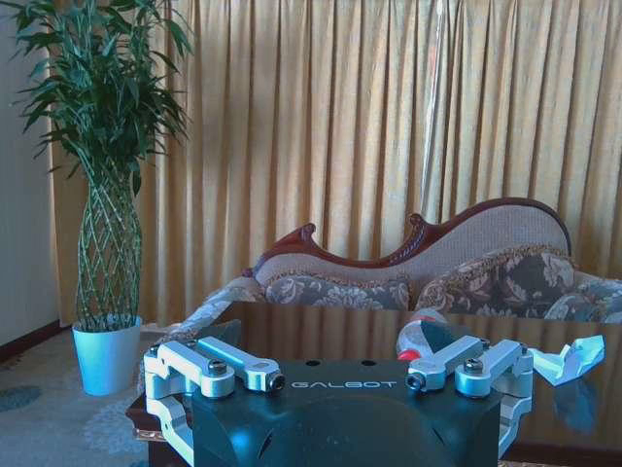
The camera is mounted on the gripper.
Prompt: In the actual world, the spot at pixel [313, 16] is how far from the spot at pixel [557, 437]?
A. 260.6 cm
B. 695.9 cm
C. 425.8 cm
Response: A.

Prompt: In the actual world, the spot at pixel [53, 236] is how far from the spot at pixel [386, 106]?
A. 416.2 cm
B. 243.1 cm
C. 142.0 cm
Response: B.

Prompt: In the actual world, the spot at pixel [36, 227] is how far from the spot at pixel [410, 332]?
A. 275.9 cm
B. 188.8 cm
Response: A.

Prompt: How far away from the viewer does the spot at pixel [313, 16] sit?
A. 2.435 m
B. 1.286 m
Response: A.

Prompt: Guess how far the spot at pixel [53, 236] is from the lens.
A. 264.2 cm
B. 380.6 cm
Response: A.

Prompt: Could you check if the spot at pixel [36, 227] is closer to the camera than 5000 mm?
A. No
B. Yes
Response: B.

